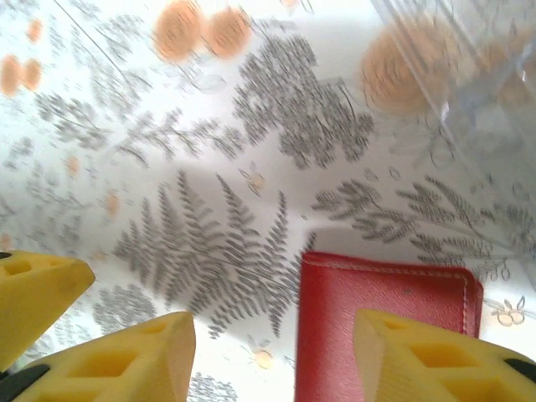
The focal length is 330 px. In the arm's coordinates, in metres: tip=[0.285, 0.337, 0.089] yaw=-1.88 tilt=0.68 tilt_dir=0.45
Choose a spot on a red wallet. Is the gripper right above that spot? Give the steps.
Red wallet: at (440, 296)
Going straight down, the gripper lands at: (339, 283)
Offset right in the picture ≈ 0.041 m
Offset up in the picture ≈ -0.003 m
Picture right, in the arm's axes = (cos(yaw), sin(yaw)) = (cos(-1.88), sin(-1.88)) = (-0.304, -0.953)
Picture up, in the arm's axes = (-sin(yaw), cos(yaw)) = (0.953, -0.304)
Move = offset right × picture right + offset up × picture up = 0.041 × (-0.304, -0.953) + (-0.003) × (0.953, -0.304) = (-0.015, -0.038) m
Goal = tip + move = (0.285, 0.337) + (-0.015, -0.038) = (0.270, 0.299) m
Length of the move = √((-0.015)² + (-0.038)²) = 0.041 m
Lined up (within 0.02 m)? 0.041 ≥ 0.02, so no
